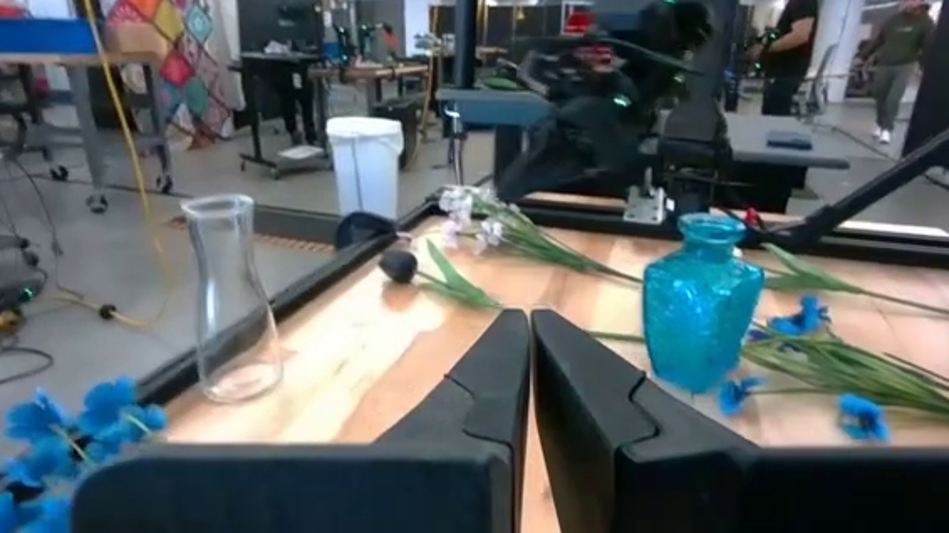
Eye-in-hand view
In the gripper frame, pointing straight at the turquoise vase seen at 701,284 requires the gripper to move down.
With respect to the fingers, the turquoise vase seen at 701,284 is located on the right.
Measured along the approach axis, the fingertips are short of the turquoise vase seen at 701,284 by 0.252 m.
